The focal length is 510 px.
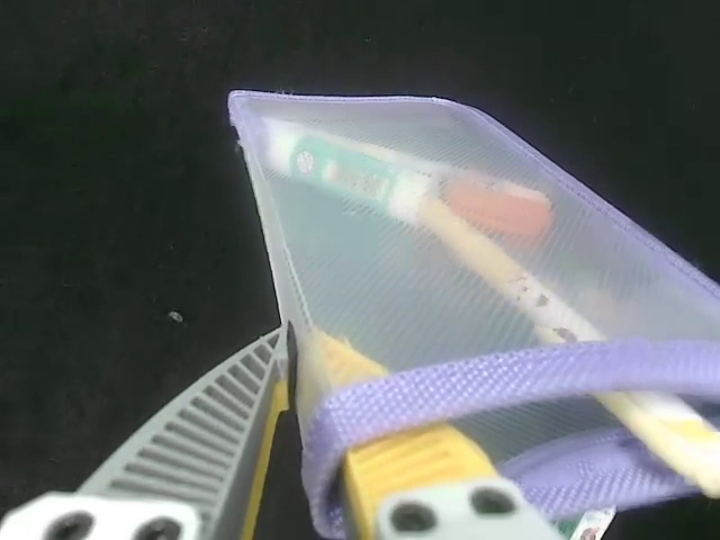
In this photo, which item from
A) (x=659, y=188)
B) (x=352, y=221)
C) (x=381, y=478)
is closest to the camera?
(x=381, y=478)

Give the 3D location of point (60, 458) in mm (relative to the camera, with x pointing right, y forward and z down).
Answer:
(-140, 249, 95)

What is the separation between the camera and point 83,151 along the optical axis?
9.81 inches

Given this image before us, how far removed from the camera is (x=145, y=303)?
254mm

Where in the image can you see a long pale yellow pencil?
(530, 305)

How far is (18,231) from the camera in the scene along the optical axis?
24.6 cm

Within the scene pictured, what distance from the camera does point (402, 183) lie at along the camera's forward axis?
0.23 metres

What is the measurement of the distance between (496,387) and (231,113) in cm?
19.5

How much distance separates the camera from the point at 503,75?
278 mm

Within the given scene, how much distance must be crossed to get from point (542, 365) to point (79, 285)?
224 millimetres

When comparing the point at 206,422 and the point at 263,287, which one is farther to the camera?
the point at 263,287

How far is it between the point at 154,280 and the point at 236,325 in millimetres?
46

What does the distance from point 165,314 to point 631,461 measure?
20.8 cm

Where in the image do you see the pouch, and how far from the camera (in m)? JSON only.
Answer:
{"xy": [371, 282], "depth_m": 0.194}

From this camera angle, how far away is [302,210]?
214 mm

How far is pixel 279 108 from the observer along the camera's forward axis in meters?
0.24

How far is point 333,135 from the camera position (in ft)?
0.77

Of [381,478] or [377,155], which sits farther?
[377,155]

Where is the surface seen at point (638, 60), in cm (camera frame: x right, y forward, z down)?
(16.4, 28.9, -11.4)
